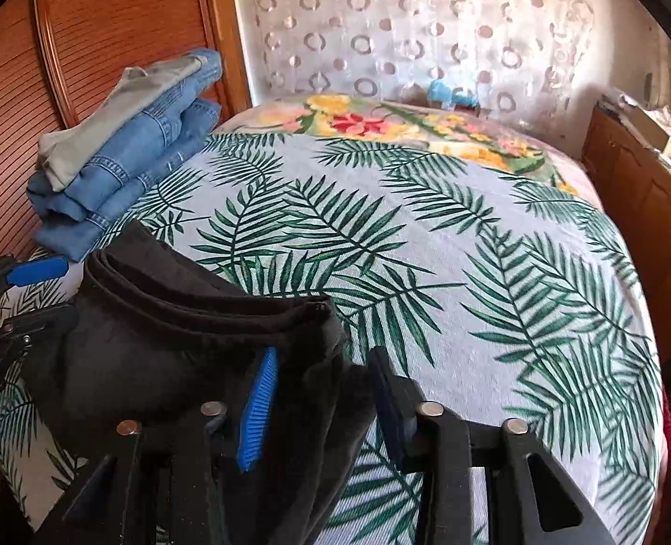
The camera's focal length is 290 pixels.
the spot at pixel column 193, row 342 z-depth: 0.14 meters
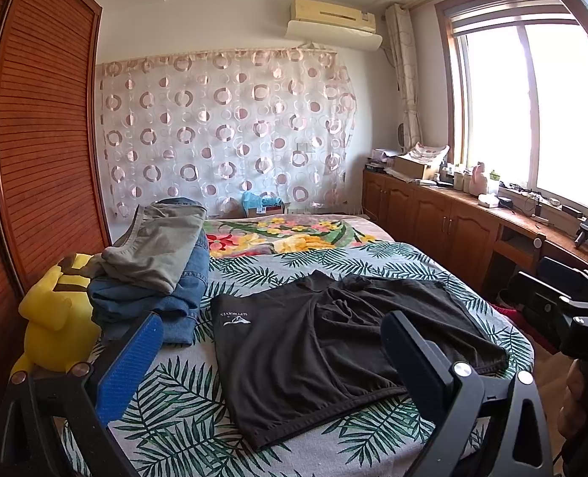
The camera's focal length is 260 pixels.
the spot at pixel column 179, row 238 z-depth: 0.38 meters
